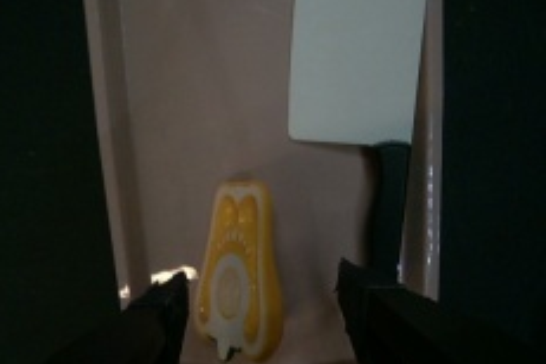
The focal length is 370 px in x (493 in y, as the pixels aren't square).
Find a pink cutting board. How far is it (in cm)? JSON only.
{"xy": [166, 152], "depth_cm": 20.0}
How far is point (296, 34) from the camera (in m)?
0.18
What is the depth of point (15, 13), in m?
0.21
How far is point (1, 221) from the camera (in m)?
0.23
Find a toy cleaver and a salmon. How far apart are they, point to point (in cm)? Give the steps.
Toy cleaver: pixel (362, 46), depth ≈ 17.3 cm
Salmon: pixel (237, 294), depth ≈ 17.5 cm
Offset in the image plane ≈ 10.5 cm
Depth offset = 17.5 - 17.3 = 0.2 cm
Total distance = sqrt(offset in the image plane^2 + depth offset^2) = sqrt(10.5^2 + 0.2^2) = 10.5 cm
